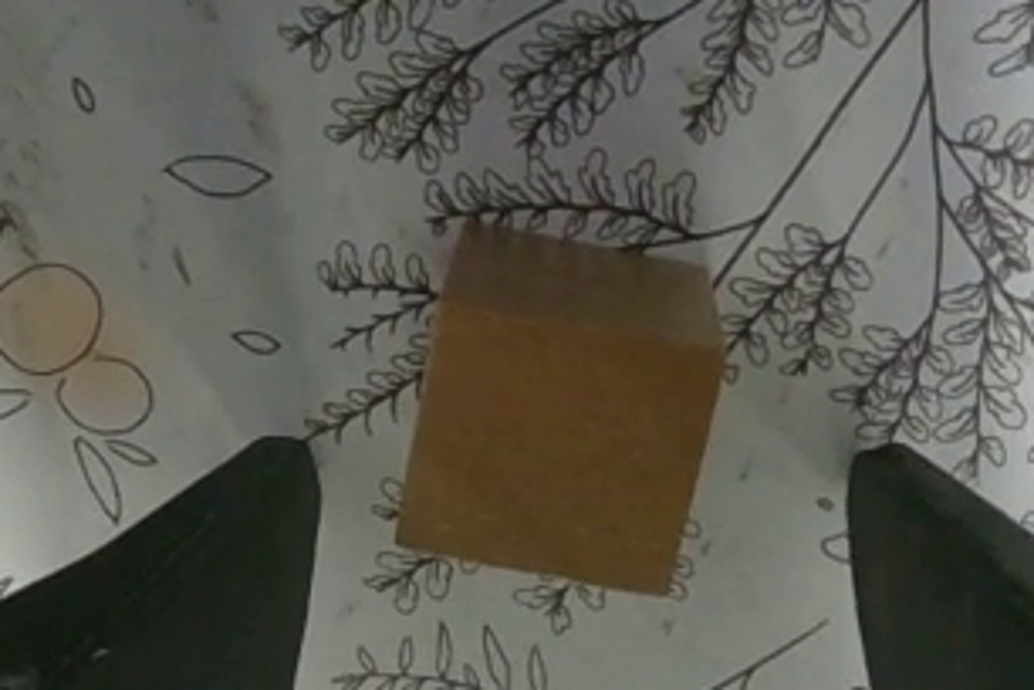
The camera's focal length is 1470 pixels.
- the small wooden cube breadth: 2.5 cm
- camera range to the small wooden cube: 12.5 cm
